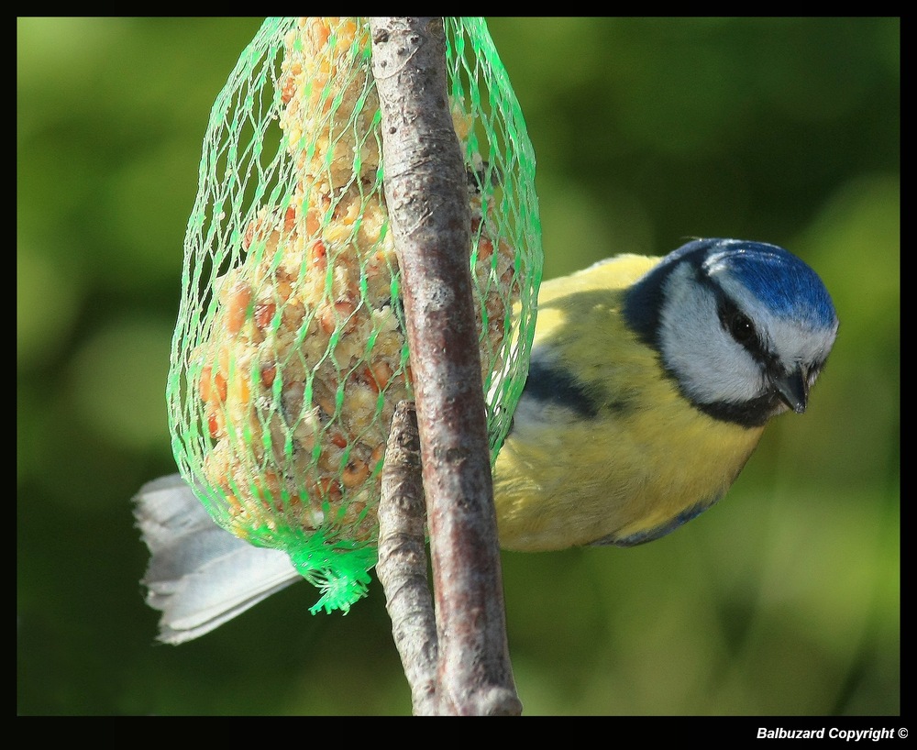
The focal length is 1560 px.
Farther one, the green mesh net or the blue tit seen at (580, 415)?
the blue tit

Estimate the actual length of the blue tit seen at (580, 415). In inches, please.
around 5.2 inches

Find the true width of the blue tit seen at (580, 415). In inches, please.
around 1.9 inches

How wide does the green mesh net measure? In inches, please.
around 2.0 inches

